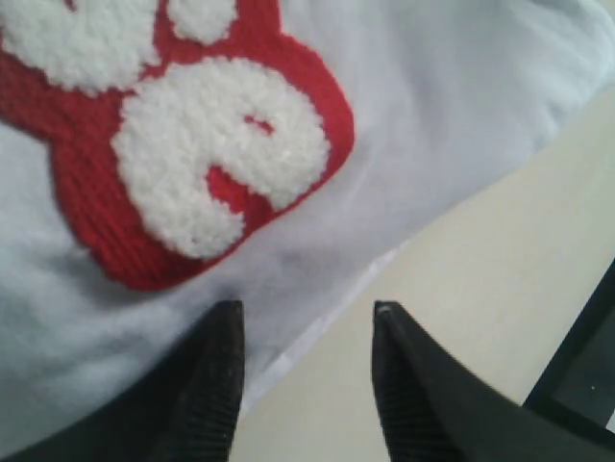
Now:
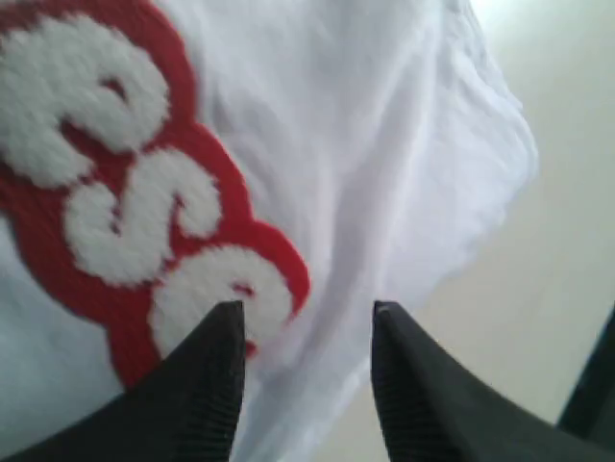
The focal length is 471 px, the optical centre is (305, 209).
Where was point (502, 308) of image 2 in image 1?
[552, 186]
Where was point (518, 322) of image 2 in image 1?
[567, 203]
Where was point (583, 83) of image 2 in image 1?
out of view
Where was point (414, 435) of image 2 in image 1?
on the gripper
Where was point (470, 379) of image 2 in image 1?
on the gripper
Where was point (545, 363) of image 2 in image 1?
[590, 249]
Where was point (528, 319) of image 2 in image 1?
[578, 199]
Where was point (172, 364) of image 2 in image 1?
on the gripper
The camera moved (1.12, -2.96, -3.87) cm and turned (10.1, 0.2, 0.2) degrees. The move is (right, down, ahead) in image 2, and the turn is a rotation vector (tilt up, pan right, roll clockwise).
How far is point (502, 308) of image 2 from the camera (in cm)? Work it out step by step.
In image 1: (552, 186)
Lens distortion: small
With the camera's turn undone = (552, 186) rotated by (-10.1, -0.2, -0.2) degrees = (552, 268)
Disparity in x = 552 - 502 = 50 px
Pixels from centre = 552 - 305 = 247 px
Depth = (focal length · move right - pixels from centre · move ahead) / disparity = (471 · 1.12 - 247 · (-3.87)) / 50 = (527.52 - (-955.89)) / 50 = 1483.41 / 50 = 29.7 cm
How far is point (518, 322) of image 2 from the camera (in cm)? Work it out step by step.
In image 1: (567, 203)
Lens distortion: small
With the camera's turn undone = (567, 203) rotated by (-10.1, -0.2, -0.2) degrees = (568, 286)
Disparity in x = 568 - 518 = 50 px
Pixels from centre = 568 - 305 = 263 px
Depth = (focal length · move right - pixels from centre · move ahead) / disparity = (471 · 1.12 - 263 · (-3.87)) / 50 = (527.52 - (-1017.81)) / 50 = 1545.33 / 50 = 30.9 cm
